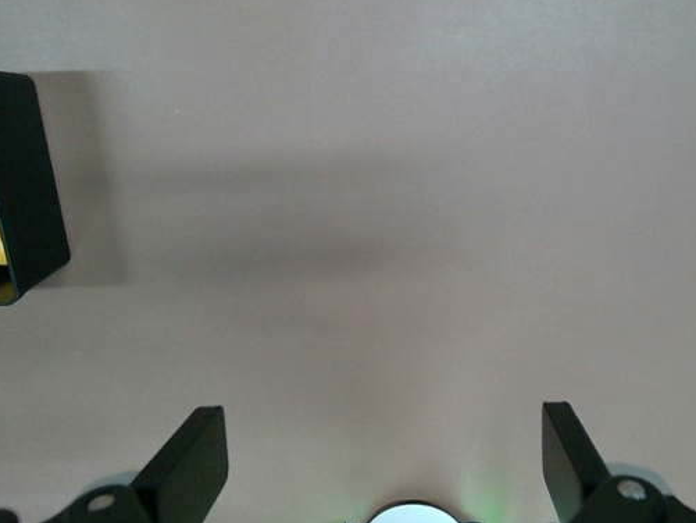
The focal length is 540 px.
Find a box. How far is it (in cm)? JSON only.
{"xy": [21, 180], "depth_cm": 55.8}
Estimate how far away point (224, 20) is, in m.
0.573
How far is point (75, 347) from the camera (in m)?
0.675
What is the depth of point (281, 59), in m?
0.583
